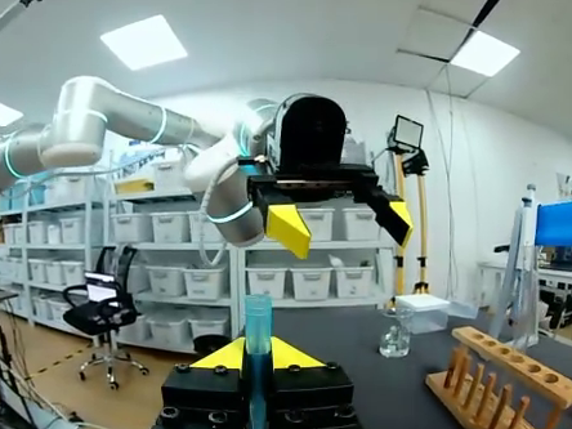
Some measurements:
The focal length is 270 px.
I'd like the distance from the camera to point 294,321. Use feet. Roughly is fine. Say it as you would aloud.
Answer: two feet
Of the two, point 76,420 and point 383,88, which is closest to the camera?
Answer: point 76,420
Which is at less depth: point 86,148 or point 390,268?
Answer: point 86,148
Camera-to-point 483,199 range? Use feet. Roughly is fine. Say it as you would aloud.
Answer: eight feet
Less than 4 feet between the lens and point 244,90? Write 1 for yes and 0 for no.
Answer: 0
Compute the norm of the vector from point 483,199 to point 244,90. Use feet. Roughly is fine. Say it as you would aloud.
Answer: nine feet
